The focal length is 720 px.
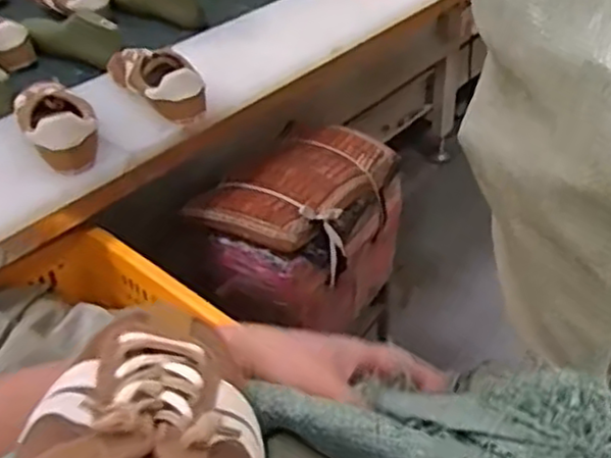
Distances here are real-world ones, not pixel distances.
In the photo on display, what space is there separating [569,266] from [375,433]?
0.446 feet

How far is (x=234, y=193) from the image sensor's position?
1256 mm

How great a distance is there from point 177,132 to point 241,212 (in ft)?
0.548

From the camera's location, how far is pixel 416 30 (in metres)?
1.931

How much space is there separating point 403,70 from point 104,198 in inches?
45.30

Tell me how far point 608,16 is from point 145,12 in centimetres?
137.5

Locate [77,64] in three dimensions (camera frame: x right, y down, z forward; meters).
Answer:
(-0.440, -0.331, 1.520)

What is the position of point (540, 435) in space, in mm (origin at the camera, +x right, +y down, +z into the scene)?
(122, 106, 364)

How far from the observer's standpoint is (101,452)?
27.5 cm

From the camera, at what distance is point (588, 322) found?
39.8 cm

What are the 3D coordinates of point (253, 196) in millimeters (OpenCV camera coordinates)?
(-78, -57, 1239)

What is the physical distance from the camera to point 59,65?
149.7 centimetres

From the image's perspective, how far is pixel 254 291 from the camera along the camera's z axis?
48.52 inches

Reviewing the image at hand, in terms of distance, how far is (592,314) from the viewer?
0.387 m

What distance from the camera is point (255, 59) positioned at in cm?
151.5

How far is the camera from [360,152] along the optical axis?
1.366m

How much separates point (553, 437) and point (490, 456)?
3.5 cm
